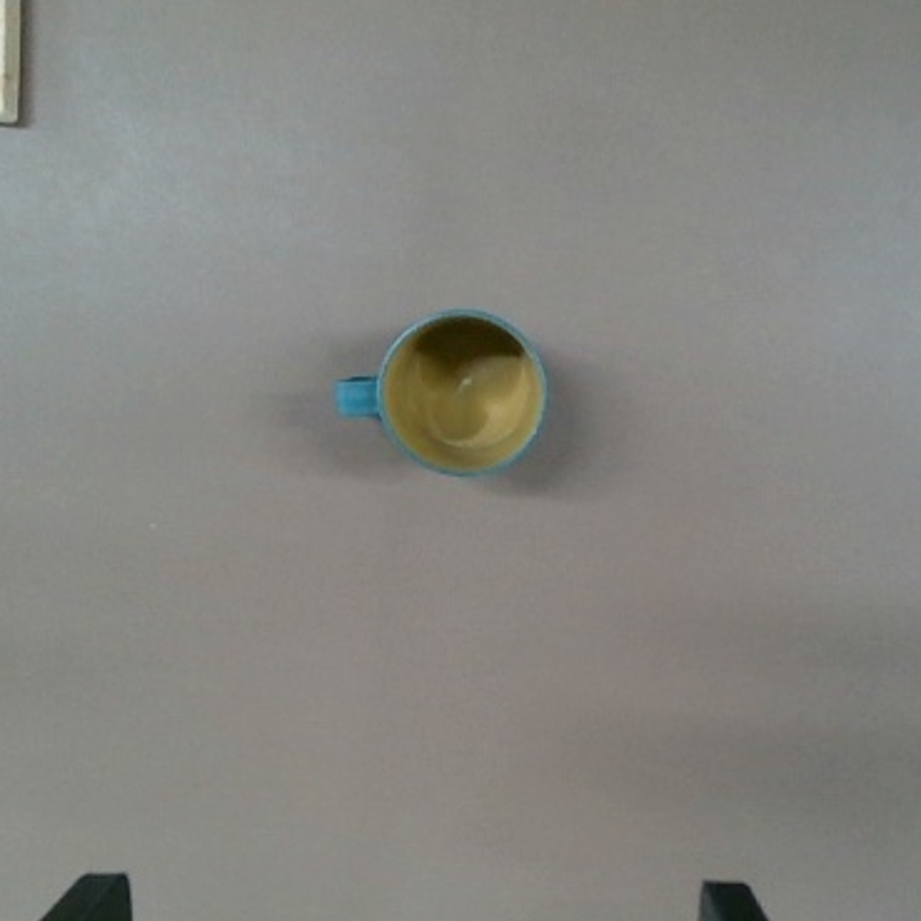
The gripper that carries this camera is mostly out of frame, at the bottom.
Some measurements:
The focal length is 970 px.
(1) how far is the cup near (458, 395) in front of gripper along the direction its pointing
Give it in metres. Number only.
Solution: 0.416
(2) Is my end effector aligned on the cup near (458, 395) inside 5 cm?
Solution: no
